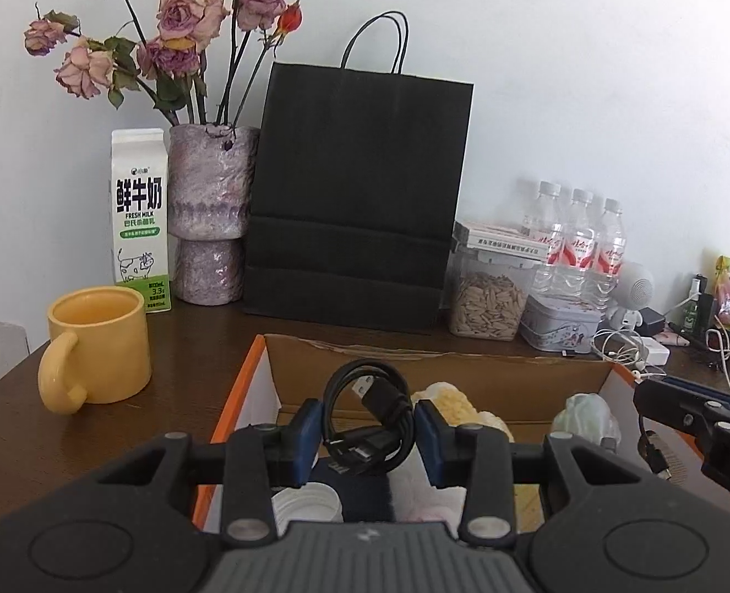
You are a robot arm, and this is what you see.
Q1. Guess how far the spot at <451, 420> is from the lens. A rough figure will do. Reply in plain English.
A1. Its depth is about 21 cm.

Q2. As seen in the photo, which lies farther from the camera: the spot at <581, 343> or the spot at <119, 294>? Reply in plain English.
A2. Probably the spot at <581, 343>.

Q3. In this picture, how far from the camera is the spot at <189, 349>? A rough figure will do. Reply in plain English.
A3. Roughly 42 cm from the viewpoint.

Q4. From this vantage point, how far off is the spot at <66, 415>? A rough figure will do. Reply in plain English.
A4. The spot at <66, 415> sits about 27 cm away.

